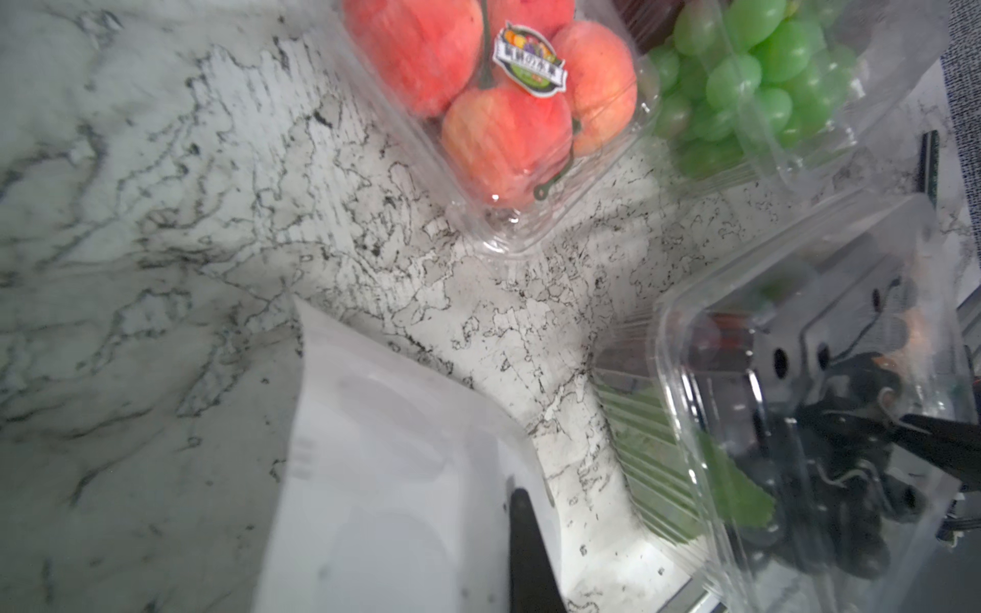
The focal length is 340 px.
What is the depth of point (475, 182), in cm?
10.3
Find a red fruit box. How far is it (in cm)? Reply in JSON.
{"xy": [512, 90], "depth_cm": 9.8}
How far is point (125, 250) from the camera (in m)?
0.09
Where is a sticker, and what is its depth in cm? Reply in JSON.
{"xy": [526, 58], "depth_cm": 10.0}
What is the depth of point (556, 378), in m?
0.15
